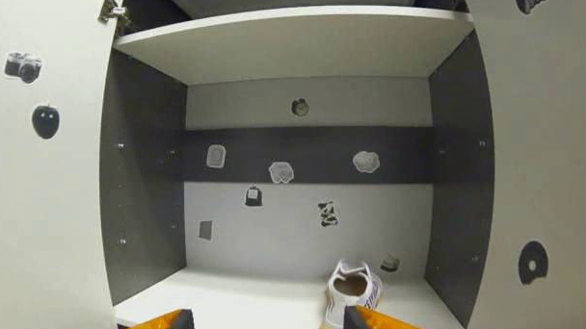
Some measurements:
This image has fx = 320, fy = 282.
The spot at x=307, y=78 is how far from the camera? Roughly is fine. 60 centimetres
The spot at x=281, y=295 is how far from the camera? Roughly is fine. 48 centimetres
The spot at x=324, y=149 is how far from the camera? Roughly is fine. 59 centimetres
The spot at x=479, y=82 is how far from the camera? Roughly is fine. 32 centimetres
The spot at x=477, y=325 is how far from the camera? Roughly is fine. 25 centimetres
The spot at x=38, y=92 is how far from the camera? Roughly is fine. 23 centimetres
